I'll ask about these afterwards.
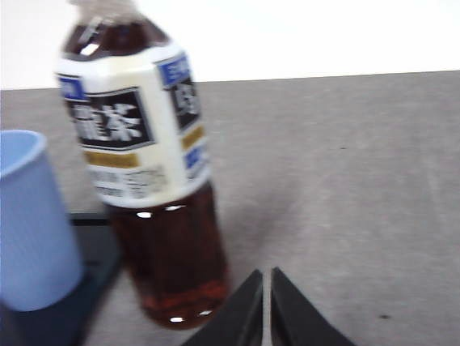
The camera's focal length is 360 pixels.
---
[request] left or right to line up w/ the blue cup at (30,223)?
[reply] Left
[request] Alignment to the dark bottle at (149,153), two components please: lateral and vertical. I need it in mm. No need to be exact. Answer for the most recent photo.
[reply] Left by 60mm / up by 23mm
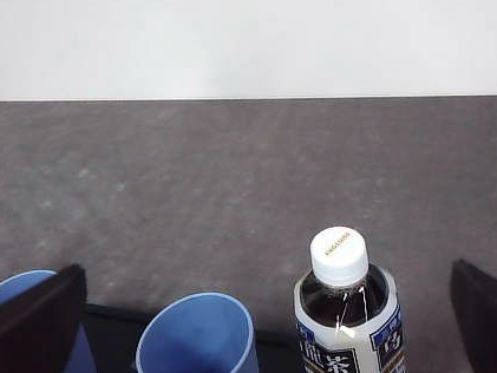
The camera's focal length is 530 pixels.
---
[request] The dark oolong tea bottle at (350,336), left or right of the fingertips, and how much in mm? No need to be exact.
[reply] Right by 44mm
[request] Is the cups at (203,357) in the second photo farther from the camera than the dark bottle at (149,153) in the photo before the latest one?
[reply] Yes
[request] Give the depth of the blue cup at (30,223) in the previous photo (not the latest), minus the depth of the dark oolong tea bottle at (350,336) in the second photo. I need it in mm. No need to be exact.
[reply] -63mm
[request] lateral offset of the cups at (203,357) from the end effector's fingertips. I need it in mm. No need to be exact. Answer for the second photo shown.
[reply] Left by 51mm
